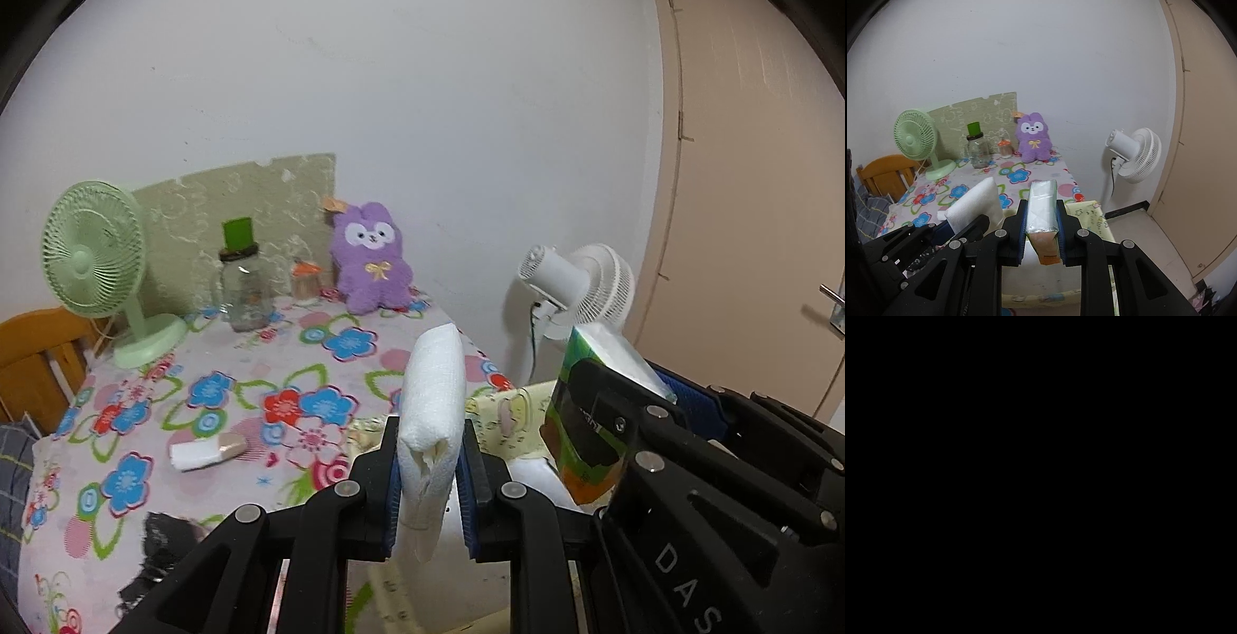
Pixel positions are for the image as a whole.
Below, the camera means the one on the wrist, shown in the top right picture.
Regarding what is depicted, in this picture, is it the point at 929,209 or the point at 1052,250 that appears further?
the point at 929,209

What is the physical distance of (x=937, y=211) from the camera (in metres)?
0.377

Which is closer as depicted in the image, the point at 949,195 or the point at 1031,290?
the point at 1031,290

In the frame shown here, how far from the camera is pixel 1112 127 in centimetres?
74.6

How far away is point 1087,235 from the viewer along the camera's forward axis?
7.5 cm

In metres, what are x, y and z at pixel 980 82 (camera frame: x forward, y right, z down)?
(0.560, -0.273, -0.379)

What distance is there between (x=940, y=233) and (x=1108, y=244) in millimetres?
137

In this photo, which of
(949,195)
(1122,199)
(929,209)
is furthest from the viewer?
(1122,199)

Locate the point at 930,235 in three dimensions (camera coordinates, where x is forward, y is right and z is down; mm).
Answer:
(101, -103, 64)

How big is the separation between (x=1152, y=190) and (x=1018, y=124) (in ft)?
4.074

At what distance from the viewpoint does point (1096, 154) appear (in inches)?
32.06

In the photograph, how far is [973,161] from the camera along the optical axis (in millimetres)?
582

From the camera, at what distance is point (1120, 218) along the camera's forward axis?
3.805ft

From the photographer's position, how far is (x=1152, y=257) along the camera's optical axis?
2.456 feet

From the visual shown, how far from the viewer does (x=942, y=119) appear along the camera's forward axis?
0.603 metres

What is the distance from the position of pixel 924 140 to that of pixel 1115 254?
2.032 feet

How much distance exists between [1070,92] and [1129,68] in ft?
1.308

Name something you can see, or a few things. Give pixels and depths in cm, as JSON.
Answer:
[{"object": "pale yellow bin", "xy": [1093, 214], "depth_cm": 24.2}]
